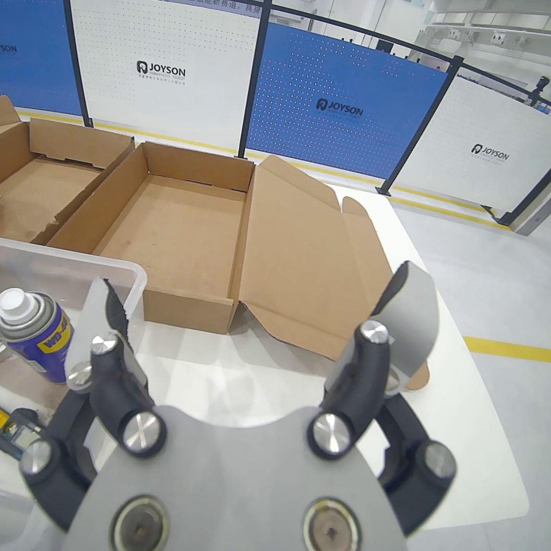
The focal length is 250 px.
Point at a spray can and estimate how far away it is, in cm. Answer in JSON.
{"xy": [30, 322], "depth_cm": 16.8}
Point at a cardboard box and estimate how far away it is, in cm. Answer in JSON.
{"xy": [217, 232], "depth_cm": 41.4}
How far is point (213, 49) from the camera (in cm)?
182.8
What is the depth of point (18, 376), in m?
0.23
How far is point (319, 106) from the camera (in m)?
2.03
